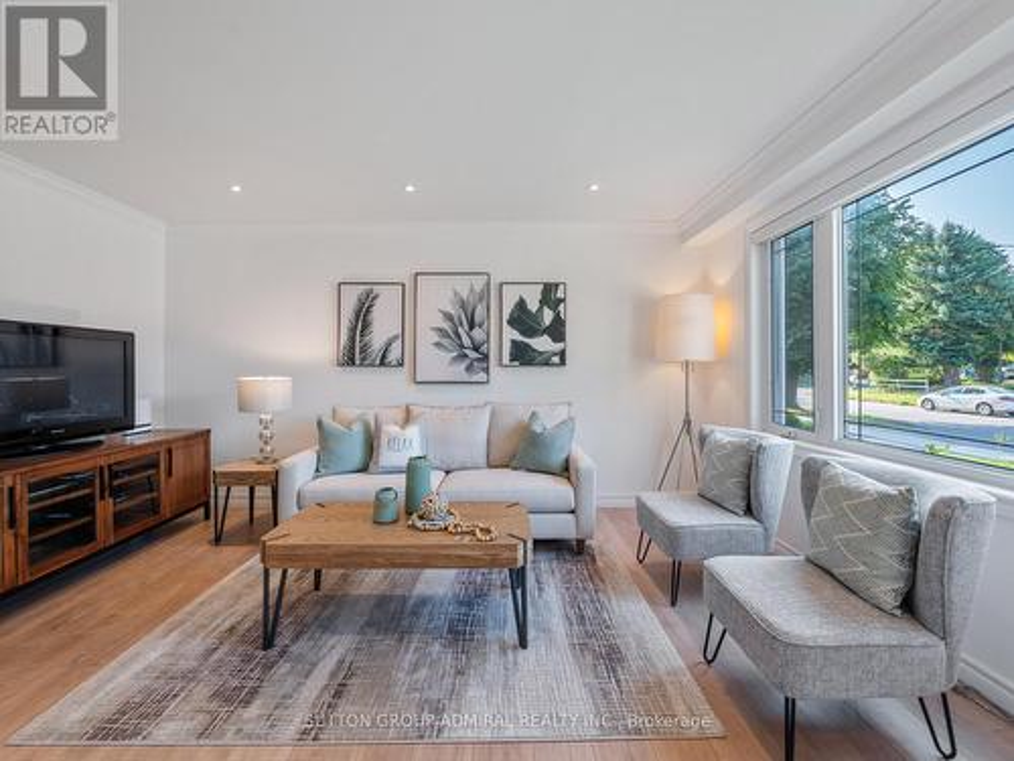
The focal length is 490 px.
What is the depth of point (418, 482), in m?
2.55
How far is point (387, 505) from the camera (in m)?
2.41
